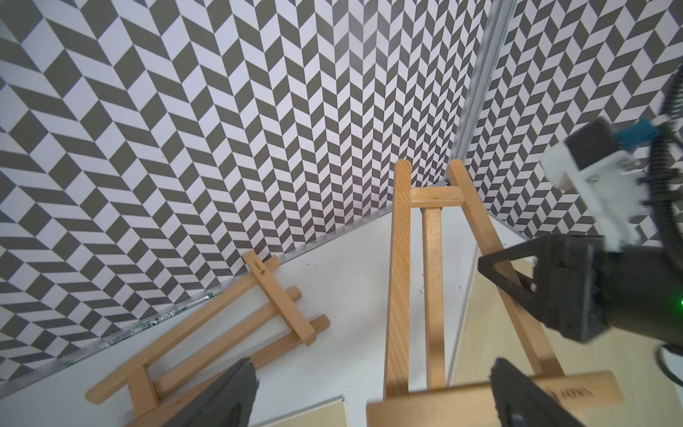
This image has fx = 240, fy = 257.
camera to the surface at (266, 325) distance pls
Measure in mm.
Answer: about 389 mm
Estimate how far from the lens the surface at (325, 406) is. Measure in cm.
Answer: about 31.5 cm
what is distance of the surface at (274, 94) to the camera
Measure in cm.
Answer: about 33.3 cm
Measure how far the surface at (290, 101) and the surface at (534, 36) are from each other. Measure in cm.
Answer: about 48.3 cm
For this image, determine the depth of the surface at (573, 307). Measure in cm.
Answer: about 16.0 cm
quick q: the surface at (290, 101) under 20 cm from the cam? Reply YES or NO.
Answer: NO
